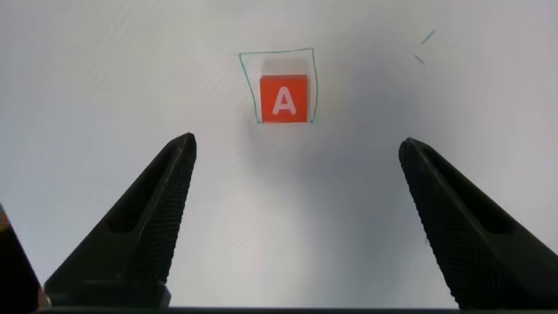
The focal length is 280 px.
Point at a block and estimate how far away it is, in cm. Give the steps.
Location: (283, 88)
Opposite edges: (284, 75), (284, 122)
Size in the image = 122 - 75 = 47 px
Physical size ~ 3.0 cm
Depth = focal length * physical size / size in the image = 280 * 3.0 / 47 = 17.9 cm
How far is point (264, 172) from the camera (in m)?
0.22
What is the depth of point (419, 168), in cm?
10.5
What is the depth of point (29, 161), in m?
0.22
